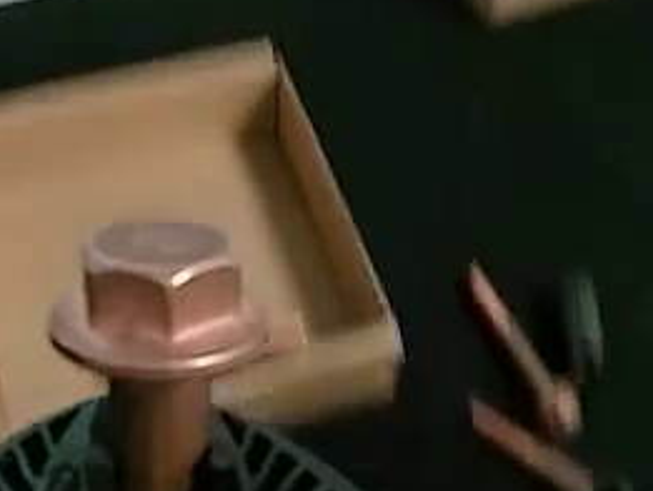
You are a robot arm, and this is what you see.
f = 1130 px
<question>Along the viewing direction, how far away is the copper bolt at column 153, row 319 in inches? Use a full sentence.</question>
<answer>The camera depth at the copper bolt at column 153, row 319 is 4.4 inches.</answer>
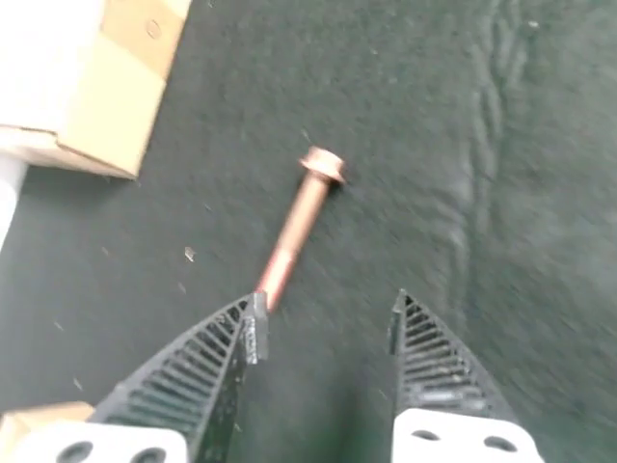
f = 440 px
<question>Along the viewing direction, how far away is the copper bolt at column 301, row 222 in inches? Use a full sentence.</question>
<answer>The camera depth at the copper bolt at column 301, row 222 is 7.4 inches.</answer>
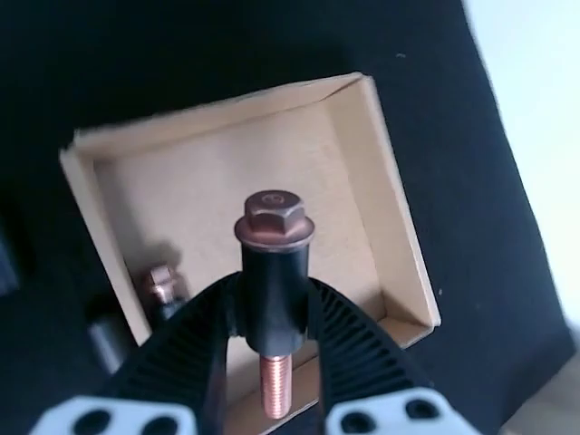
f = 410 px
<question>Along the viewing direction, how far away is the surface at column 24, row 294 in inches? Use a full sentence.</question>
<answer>The camera depth at the surface at column 24, row 294 is 8.1 inches.</answer>
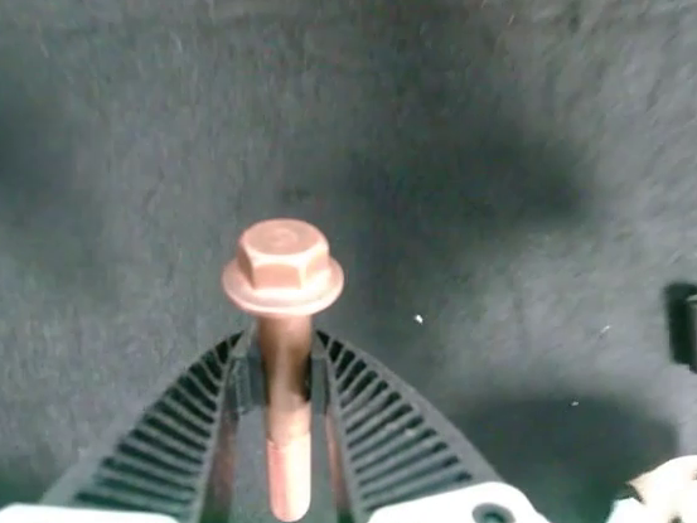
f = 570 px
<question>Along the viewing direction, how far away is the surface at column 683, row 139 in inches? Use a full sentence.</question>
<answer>The camera depth at the surface at column 683, row 139 is 9.5 inches.</answer>
